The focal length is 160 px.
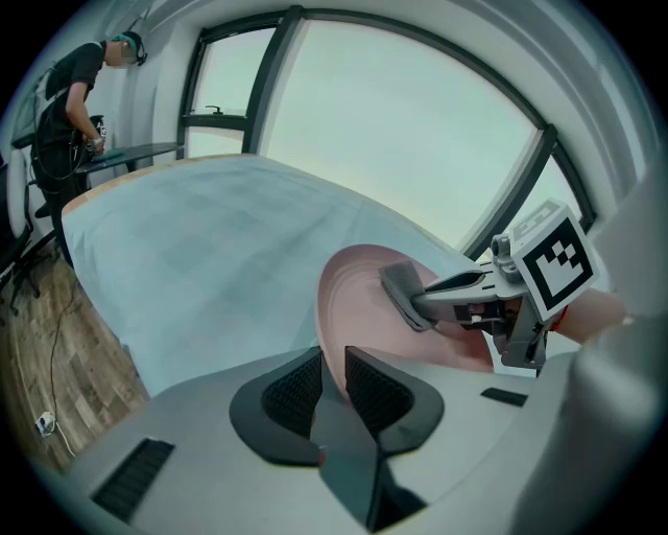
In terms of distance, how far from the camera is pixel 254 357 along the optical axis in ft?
0.332

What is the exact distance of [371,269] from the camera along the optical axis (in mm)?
223

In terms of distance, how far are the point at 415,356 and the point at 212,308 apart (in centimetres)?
19.9

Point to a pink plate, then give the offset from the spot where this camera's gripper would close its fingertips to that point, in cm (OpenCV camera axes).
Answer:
(359, 303), offset (2.2, -1.3, 6.7)

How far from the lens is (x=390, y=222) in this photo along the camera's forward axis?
1.596 feet

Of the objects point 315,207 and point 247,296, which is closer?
point 247,296

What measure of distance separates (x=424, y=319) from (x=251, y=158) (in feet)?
2.645

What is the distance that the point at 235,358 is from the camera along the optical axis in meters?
0.095

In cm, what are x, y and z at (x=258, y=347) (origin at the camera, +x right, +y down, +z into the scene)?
(-5.8, 6.1, 10.8)

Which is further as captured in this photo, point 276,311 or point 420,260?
point 420,260

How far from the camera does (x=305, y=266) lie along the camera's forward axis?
0.191m

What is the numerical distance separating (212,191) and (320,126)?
86.2 centimetres

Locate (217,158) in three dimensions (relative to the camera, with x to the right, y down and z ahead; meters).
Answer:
(-0.430, -0.410, 0.436)

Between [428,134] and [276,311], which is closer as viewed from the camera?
[276,311]

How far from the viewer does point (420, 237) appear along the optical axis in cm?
49.1

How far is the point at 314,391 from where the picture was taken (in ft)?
0.292

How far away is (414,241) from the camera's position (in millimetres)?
434

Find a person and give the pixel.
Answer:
[69, 94]

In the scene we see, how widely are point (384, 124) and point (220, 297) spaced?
1.023 meters

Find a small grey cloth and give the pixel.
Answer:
(406,293)
